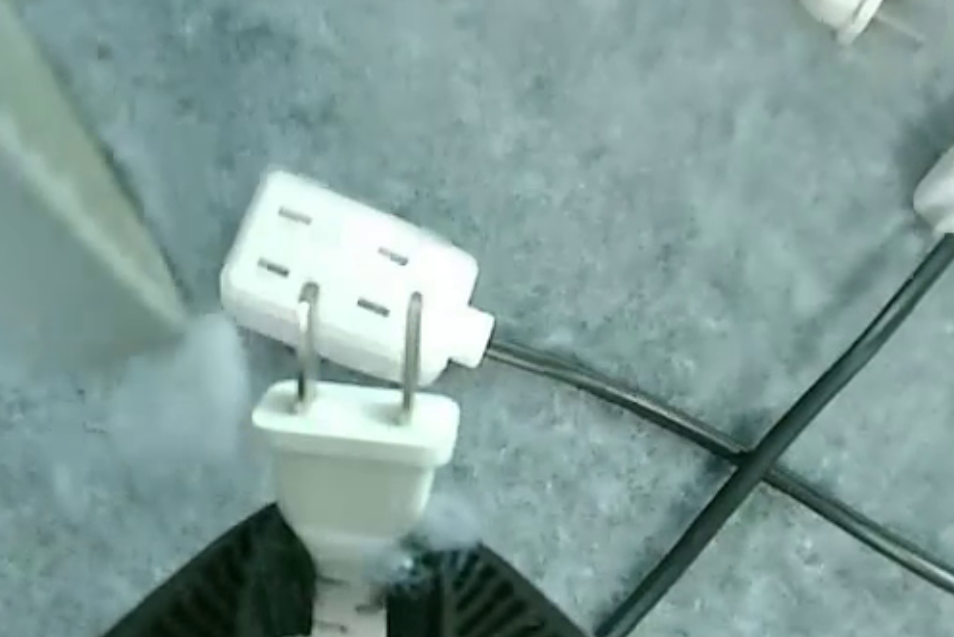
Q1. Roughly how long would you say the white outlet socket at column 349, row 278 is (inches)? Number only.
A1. 2.2

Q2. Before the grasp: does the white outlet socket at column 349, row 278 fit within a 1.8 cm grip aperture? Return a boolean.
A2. False

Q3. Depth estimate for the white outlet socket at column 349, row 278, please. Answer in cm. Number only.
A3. 17.4

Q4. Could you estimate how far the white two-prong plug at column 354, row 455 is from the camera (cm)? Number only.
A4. 9.8

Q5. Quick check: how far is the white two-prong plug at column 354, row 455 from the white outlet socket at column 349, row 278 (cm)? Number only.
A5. 8.1

